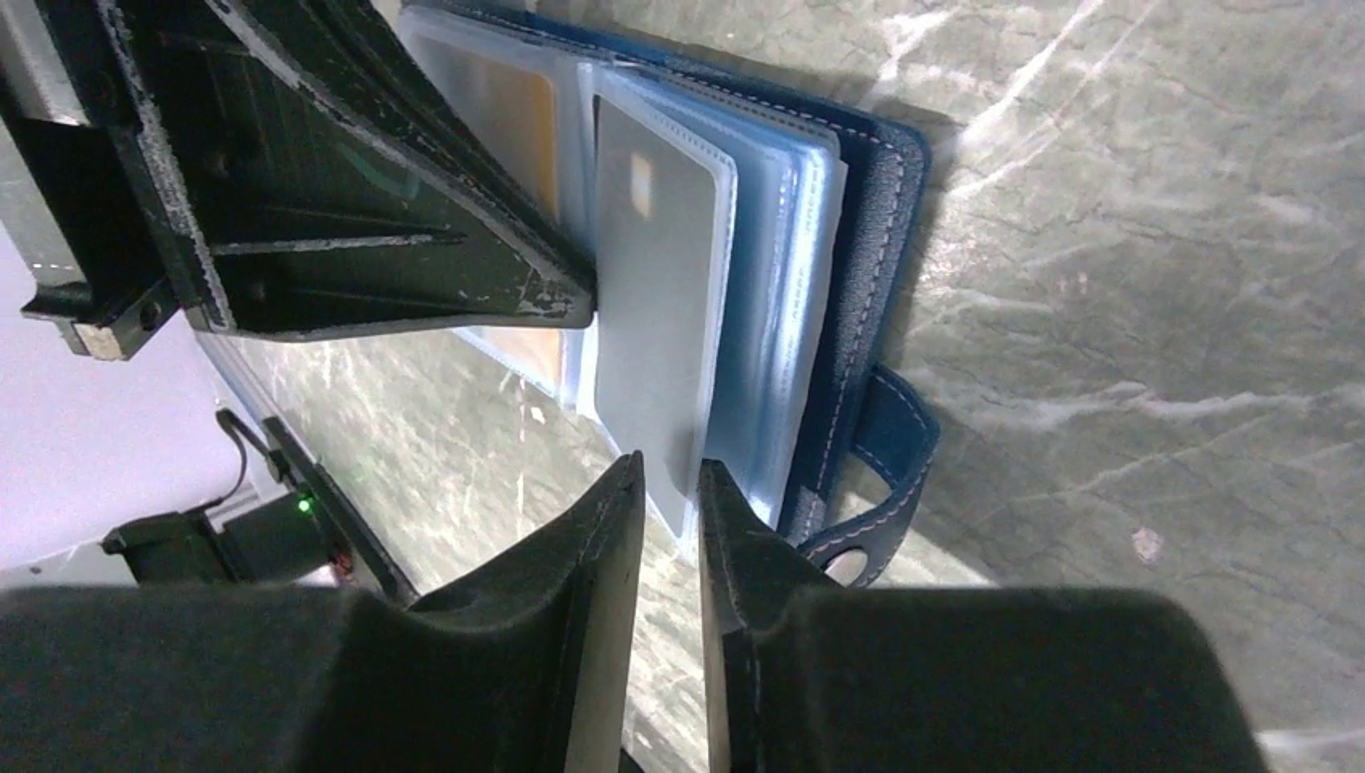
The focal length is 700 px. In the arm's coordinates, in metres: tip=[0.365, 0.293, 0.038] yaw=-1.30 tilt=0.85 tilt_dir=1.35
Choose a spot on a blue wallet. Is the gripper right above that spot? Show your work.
Blue wallet: at (865, 414)
Spot straight below the gripper: (744, 427)
Gap right in the picture ≈ 0.032 m
Gap up in the picture ≈ 0.018 m
Picture right, in the arm's axes = (cos(yaw), sin(yaw)) = (cos(-1.30), sin(-1.30)) = (0.267, -0.964)
Picture up, in the arm's axes = (-sin(yaw), cos(yaw)) = (0.964, 0.267)
Move = gap right × picture right + gap up × picture up = 0.032 × (0.267, -0.964) + 0.018 × (0.964, 0.267) = (0.026, -0.026) m
New position = tip + move = (0.365, 0.293) + (0.026, -0.026) = (0.391, 0.267) m
Length of the move = √(0.026² + (-0.026)²) = 0.037 m
Lined up (within 0.02 m)? 0.037 ≥ 0.02, so no
